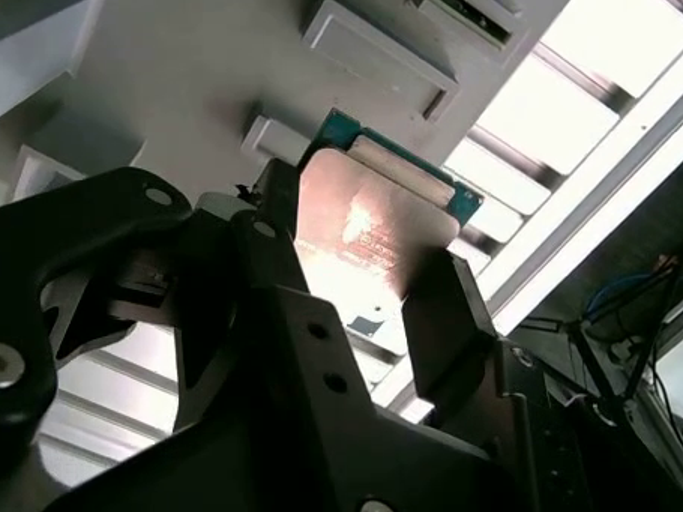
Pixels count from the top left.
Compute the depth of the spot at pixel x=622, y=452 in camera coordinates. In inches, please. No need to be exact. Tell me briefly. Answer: Looking through the camera, the spot at pixel x=622, y=452 is about 4 in away.
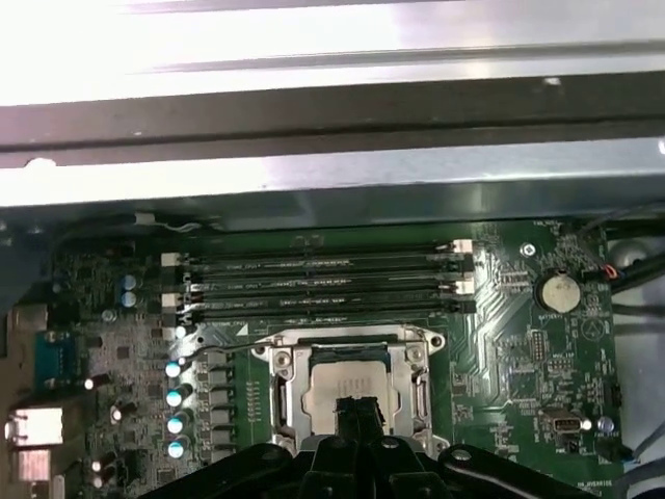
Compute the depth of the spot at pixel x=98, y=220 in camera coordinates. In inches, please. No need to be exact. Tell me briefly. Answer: Looking through the camera, the spot at pixel x=98, y=220 is about 7 in away.
